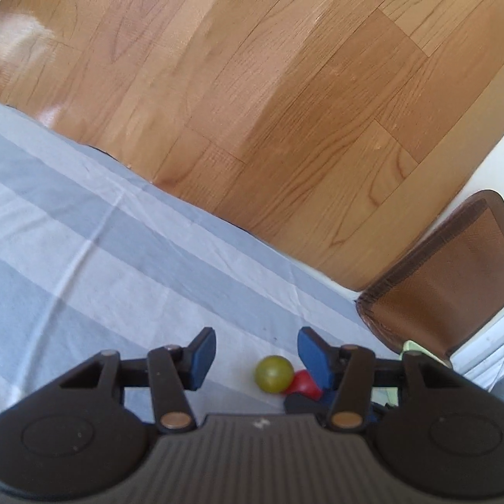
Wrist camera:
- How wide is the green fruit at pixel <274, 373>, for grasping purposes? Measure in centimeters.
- 3 cm.
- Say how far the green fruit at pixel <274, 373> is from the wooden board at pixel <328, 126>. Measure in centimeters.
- 28 cm.
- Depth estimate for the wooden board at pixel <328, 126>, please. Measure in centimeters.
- 31 cm.
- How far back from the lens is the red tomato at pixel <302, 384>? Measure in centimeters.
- 20 cm.
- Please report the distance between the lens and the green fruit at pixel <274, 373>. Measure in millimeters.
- 192 mm.
